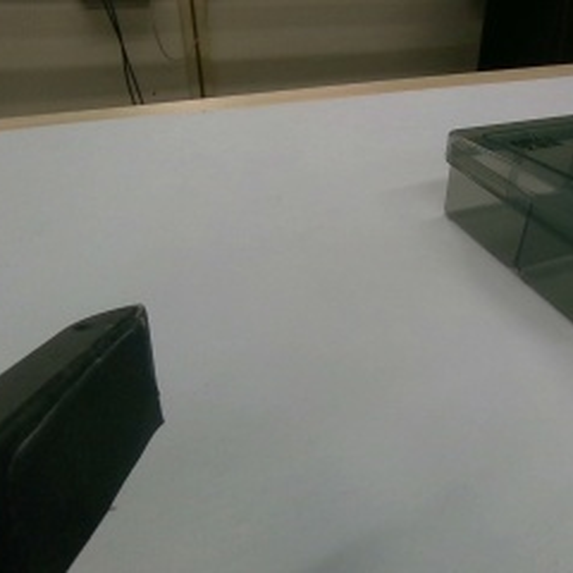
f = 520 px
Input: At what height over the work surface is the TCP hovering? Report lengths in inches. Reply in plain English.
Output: To bring its tips level with the work surface, the hand must descend 2.7 inches.
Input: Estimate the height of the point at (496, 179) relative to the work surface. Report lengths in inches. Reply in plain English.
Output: Relative to the work surface, the height of the point at (496, 179) is 1.6 inches.
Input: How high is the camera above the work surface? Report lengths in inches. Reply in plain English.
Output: The camera is 5.6 inches above the work surface.
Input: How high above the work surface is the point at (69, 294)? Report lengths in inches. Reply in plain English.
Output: The point at (69, 294) is 0.0 inches above the work surface.
